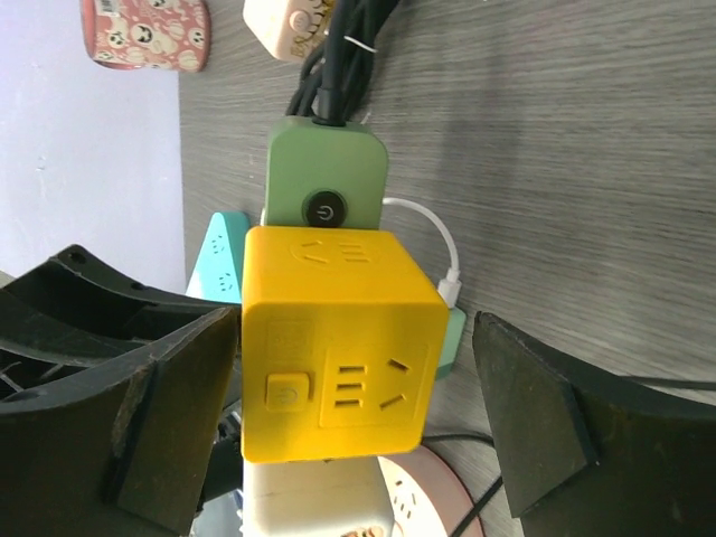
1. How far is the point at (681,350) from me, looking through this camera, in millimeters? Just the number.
172
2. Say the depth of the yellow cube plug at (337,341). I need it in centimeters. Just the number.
11.9
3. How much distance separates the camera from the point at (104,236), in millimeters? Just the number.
654
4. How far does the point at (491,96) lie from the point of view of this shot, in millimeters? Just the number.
225
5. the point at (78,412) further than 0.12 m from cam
No.
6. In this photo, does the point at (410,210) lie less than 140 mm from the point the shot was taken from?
No.
